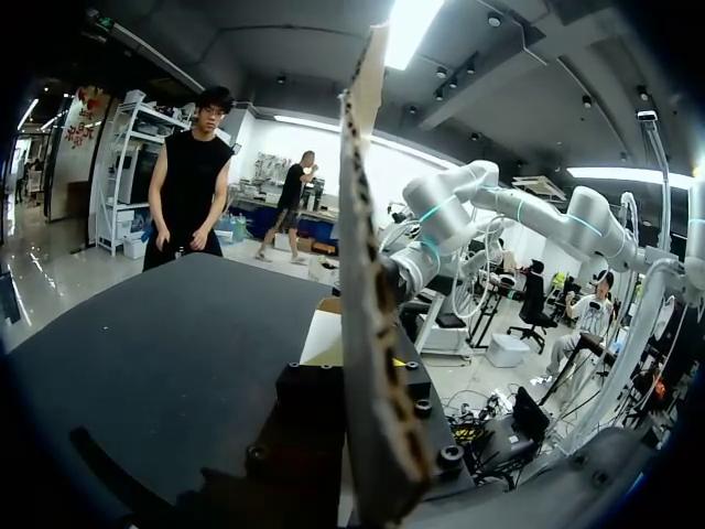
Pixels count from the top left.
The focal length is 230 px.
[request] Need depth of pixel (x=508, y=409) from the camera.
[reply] Depth: 1.15 metres.
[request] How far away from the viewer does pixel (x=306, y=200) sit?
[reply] The camera is 4.16 metres from pixel (x=306, y=200).
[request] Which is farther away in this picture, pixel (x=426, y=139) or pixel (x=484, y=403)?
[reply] Pixel (x=426, y=139) is more distant.
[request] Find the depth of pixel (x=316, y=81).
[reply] Its depth is about 3.52 metres.
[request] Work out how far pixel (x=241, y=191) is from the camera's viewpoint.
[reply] I'd estimate 3.99 metres.
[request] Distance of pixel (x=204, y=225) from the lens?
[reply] Pixel (x=204, y=225) sits about 1.04 metres away.
